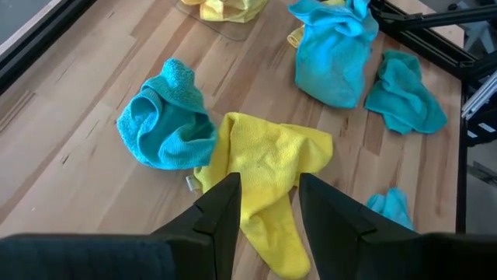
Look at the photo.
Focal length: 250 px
[request] Judging by the image, how wide do you think the teal towel @ [166, 128] is?
[reply] 10.8 cm
[request] For the light blue towel @ [340, 31] and the teal towel @ [166, 128], whose distance to the camera is larger?
[reply] The light blue towel
[request] Guess how far the yellow towel @ [269, 151] is from the lens.
[reply] 34.5 cm
